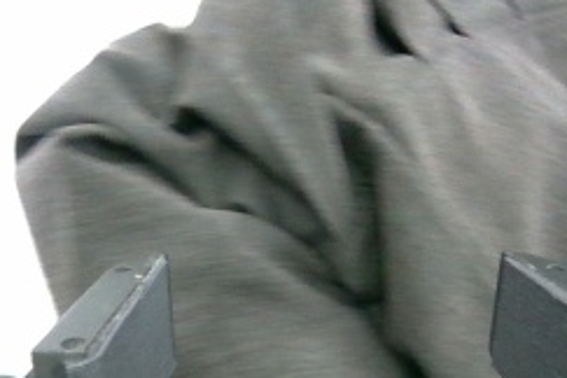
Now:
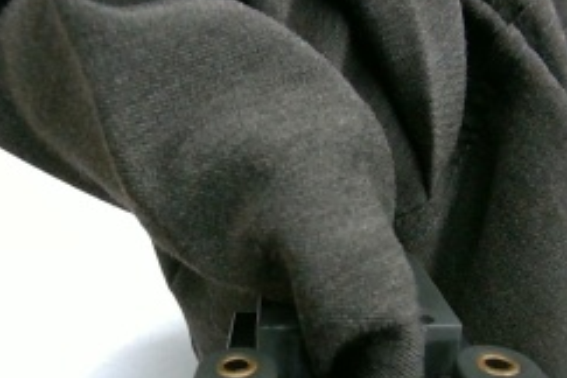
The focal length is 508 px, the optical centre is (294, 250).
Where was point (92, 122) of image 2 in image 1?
moved
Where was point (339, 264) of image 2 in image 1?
moved
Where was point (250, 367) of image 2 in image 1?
on the gripper
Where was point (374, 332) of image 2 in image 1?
moved
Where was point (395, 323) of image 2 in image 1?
moved
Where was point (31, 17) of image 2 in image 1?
moved
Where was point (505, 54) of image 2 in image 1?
moved
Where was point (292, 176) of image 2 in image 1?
moved
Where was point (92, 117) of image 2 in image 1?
moved
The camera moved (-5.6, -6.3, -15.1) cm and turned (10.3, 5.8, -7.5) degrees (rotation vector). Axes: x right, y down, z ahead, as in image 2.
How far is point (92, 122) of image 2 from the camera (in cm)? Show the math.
Same point in image 1: it moved, so can't triangulate
Depth by eye: about 7.7 cm
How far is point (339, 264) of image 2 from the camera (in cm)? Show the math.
Same point in image 1: it moved, so can't triangulate
Depth by eye: about 7.5 cm
